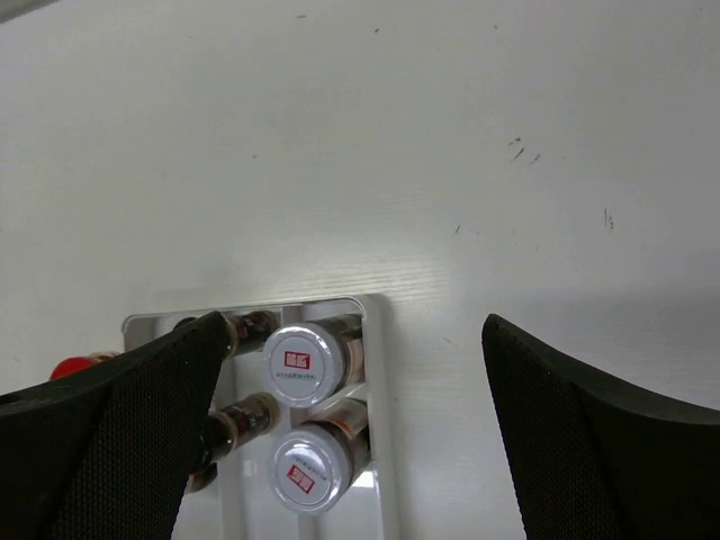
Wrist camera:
Query: Would the stray pale-lidded jar seen at (316, 357) go between two walls 10 centimeters apart? Return a boolean.
Result: True
Query: Please, the length of the stray pale-lidded jar seen at (316, 357)?
Result: 7.9 centimeters.
Query: depth of the stray pale-lidded jar seen at (316, 357)
Result: 31.2 centimeters.
